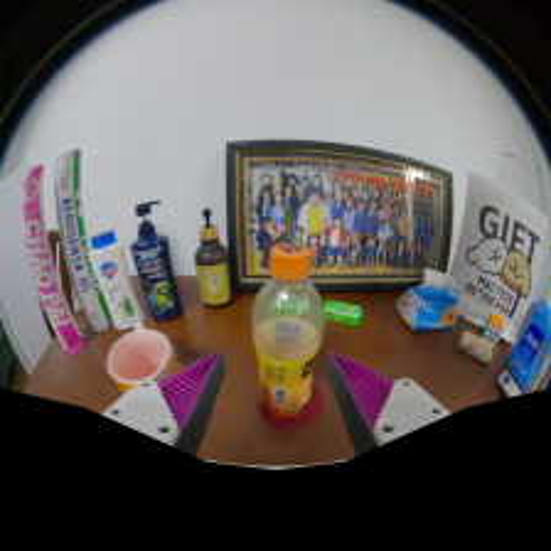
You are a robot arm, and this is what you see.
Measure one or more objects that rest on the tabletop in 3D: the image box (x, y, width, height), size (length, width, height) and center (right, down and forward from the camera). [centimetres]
- orange juice bottle: [253, 244, 72, 174]; [5.9, 2.9, 21.6]; [1.1, 8.4, 19.5] cm

